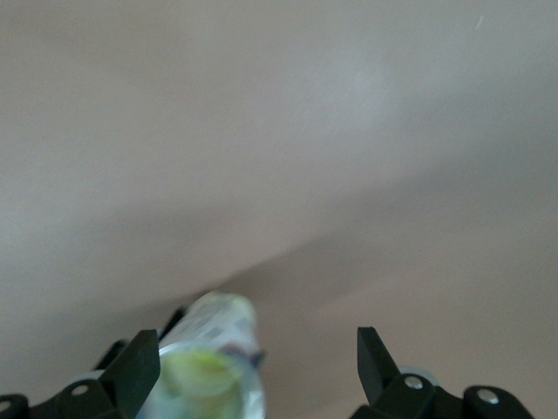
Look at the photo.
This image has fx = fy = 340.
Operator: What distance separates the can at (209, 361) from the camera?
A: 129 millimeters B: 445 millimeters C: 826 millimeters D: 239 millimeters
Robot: D
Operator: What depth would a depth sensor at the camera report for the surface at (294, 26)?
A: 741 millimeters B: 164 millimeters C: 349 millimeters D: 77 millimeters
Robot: C
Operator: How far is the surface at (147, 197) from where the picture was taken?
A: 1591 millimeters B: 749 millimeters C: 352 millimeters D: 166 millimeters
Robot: C
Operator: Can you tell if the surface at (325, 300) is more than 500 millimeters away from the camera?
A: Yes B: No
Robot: B
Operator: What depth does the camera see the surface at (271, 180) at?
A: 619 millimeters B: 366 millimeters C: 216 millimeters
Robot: B
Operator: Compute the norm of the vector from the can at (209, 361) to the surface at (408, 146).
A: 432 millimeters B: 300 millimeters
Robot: B
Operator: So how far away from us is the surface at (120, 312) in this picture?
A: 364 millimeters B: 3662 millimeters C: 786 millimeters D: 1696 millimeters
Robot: A
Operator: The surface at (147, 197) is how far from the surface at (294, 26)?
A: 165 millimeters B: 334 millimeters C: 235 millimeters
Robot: C
